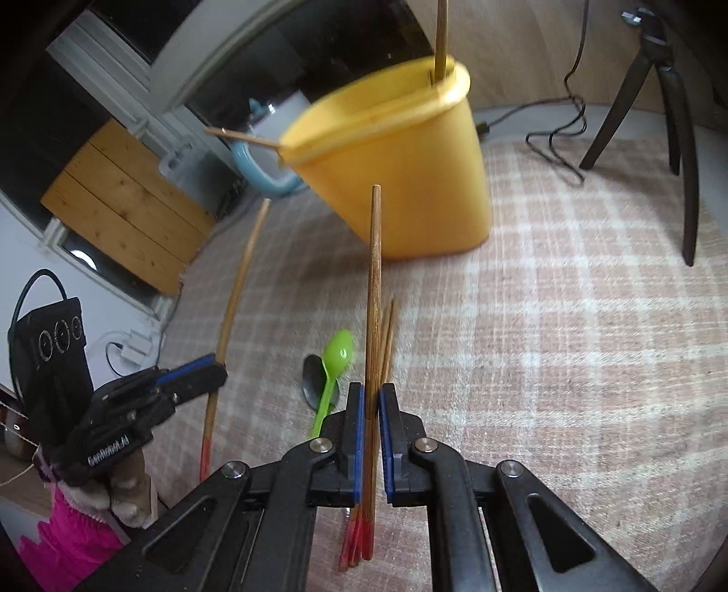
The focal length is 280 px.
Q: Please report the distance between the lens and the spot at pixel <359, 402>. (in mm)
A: 104
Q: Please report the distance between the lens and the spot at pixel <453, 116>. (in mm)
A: 120
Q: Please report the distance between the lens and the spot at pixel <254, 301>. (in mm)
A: 347
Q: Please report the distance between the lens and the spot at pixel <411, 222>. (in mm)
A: 204
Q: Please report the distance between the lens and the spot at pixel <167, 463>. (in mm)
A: 305
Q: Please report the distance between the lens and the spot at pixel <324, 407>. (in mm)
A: 218
